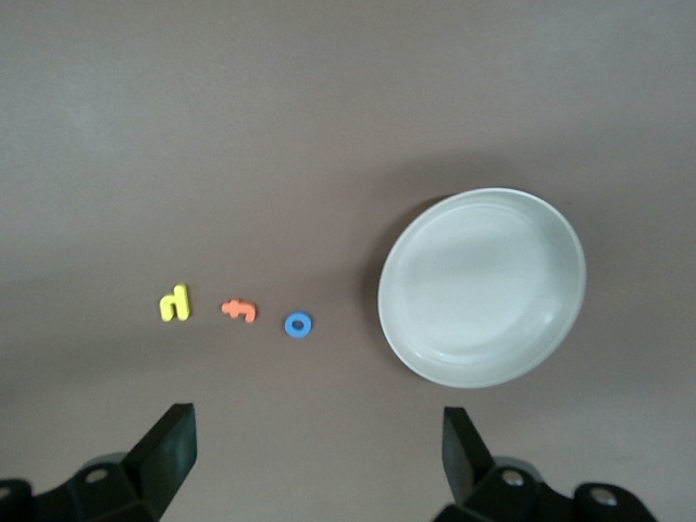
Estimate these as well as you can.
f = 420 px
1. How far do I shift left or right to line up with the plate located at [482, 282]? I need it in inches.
right by 5.6
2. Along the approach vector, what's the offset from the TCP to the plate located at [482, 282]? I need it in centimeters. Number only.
24.7
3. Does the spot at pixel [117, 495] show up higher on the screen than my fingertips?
no
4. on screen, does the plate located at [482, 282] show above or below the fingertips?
above
